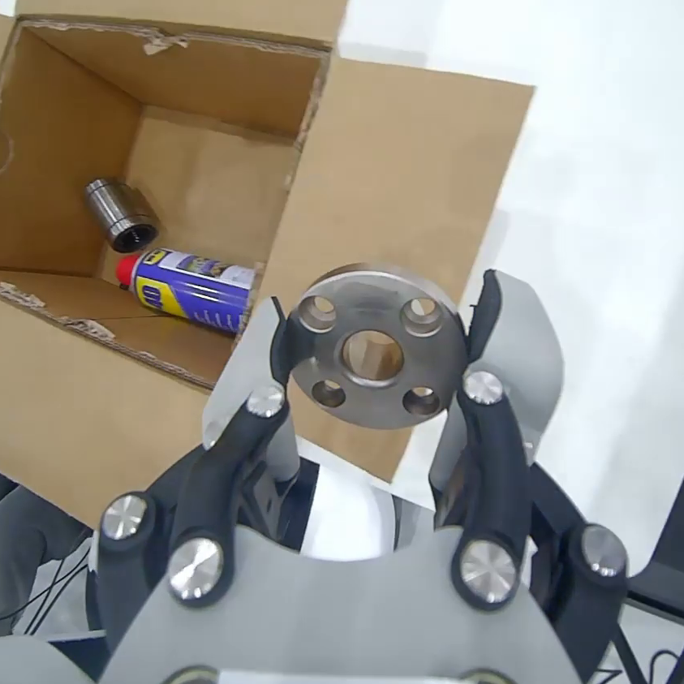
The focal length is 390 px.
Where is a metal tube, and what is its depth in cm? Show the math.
Pixel: (129, 229)
Edges: (100, 224), (140, 202)
Apparent span = √((140 - 100)² + (224 - 202)²) = 46 px
True span ≈ 4.6 cm
Depth = focal length × true span / apparent span = 390 × 4.6 / 46 = 39.0 cm
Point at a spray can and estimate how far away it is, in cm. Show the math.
Pixel: (187, 286)
Edges: (175, 315), (190, 254)
Apparent span = √((190 - 175)² + (315 - 254)²) = 63 px
True span ≈ 6.1 cm
Depth = focal length × true span / apparent span = 390 × 6.1 / 63 = 37.8 cm
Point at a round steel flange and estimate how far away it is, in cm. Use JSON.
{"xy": [385, 363], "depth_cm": 12.2}
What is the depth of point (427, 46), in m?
0.380
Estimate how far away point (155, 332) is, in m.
0.324
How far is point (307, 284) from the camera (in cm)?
23.9
